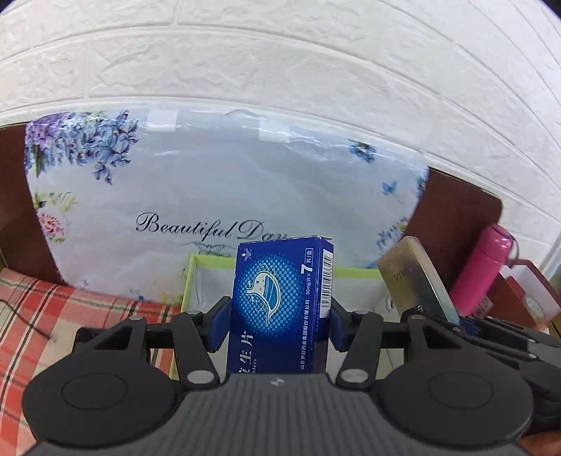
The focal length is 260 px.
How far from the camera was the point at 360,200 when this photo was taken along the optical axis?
277 mm

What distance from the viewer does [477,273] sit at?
324 millimetres

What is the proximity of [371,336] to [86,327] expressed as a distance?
344 mm

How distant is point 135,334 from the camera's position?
0.078 m

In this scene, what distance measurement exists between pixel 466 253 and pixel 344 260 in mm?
237

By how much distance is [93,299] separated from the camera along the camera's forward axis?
0.308 meters

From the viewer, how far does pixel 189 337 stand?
3.19 inches

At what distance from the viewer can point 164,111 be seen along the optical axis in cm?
20.9

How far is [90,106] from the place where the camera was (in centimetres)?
19.7

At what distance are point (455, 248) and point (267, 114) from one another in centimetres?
34.0

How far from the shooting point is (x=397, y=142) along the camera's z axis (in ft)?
0.864

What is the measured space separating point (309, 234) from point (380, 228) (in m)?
0.091

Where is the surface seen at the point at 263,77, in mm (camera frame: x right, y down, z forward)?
(-13, -151, 214)

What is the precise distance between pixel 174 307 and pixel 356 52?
0.384 m

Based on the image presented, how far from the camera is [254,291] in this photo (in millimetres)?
134

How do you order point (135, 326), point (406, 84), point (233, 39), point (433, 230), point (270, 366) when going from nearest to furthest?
point (135, 326), point (270, 366), point (233, 39), point (406, 84), point (433, 230)

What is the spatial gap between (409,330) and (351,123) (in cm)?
22.7

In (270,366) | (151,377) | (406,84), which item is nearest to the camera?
(151,377)

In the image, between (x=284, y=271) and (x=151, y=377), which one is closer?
(x=151, y=377)

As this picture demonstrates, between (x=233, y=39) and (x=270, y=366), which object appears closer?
(x=270, y=366)

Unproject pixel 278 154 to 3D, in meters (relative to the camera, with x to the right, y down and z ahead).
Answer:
(0.002, -0.079, 0.239)

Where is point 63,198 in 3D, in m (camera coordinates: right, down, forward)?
(-0.248, -0.045, 0.227)
